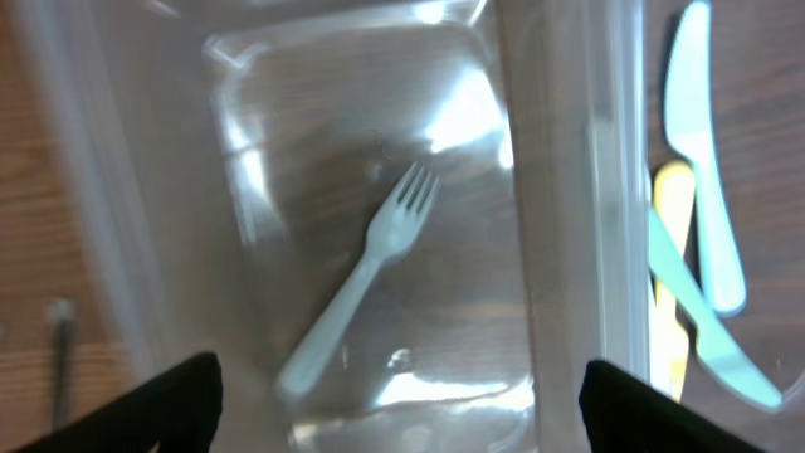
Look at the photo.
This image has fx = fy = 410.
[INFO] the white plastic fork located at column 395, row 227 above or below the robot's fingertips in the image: above
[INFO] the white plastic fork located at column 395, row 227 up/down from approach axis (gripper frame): down by 3.4 cm
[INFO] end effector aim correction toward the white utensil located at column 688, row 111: right by 15.7 cm, up by 3.2 cm
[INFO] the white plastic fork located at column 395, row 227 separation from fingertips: 15.0 cm
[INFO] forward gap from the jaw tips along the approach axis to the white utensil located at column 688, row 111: 15.8 cm
